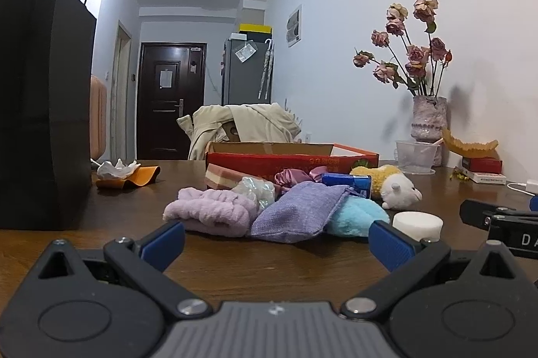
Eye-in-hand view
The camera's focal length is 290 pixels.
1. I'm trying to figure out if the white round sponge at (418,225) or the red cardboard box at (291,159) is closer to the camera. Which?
The white round sponge
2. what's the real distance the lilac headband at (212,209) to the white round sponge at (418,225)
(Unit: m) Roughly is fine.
0.22 meters
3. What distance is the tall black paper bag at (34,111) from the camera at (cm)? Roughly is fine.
23 centimeters
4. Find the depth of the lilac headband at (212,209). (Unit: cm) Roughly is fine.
30 centimeters
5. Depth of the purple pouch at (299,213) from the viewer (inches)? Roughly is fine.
12 inches
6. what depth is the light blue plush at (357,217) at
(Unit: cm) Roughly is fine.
31 centimeters
